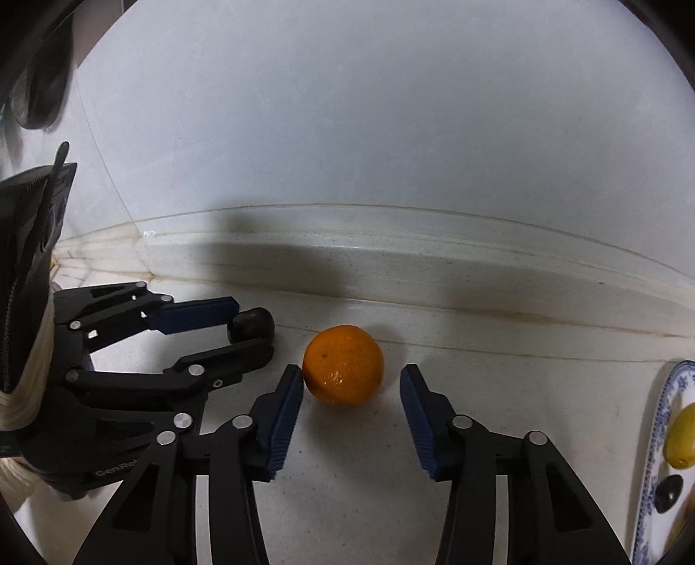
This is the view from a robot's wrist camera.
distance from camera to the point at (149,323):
108 millimeters
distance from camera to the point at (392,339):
145 millimeters
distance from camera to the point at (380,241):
133 millimeters
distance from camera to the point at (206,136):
111 millimeters
